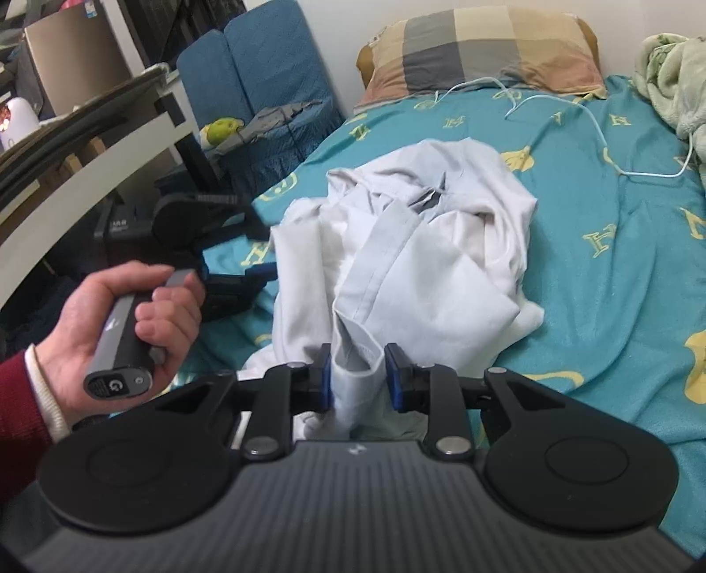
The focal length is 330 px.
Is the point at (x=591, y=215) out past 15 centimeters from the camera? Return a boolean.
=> true
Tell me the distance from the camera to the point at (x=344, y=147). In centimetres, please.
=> The point at (x=344, y=147) appears at a camera distance of 61.7 centimeters.
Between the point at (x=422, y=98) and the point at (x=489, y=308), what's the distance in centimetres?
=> The straight-line distance between the point at (x=422, y=98) and the point at (x=489, y=308) is 77.7 centimeters.
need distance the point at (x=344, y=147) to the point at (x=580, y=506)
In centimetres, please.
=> From the point at (x=344, y=147) to the point at (x=580, y=506) it is 65.3 centimeters.
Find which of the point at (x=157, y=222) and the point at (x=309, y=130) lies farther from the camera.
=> Between the point at (x=157, y=222) and the point at (x=309, y=130), the greater distance from the camera belongs to the point at (x=309, y=130).
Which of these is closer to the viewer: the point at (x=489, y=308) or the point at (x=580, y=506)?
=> Looking at the point at (x=489, y=308) and the point at (x=580, y=506), the camera sits closer to the point at (x=580, y=506).
